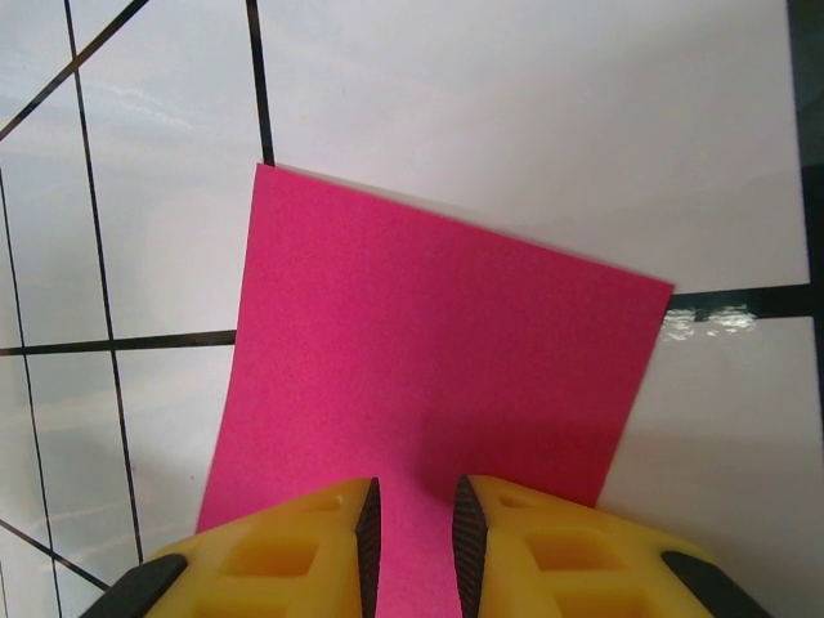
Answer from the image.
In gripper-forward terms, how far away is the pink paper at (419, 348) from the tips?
Around 0.016 m
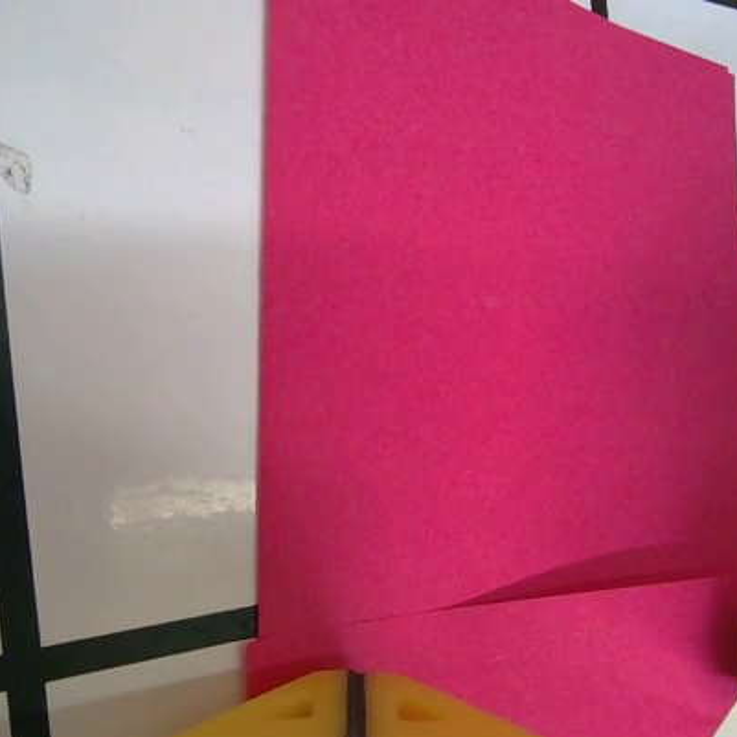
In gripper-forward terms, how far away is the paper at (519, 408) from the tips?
Around 0.034 m
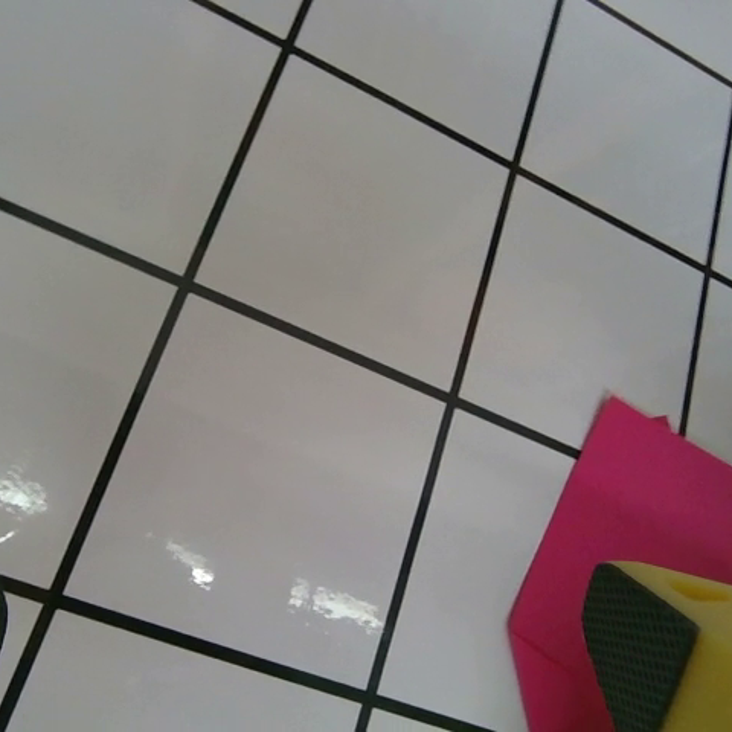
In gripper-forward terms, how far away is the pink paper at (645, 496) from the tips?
Around 0.113 m
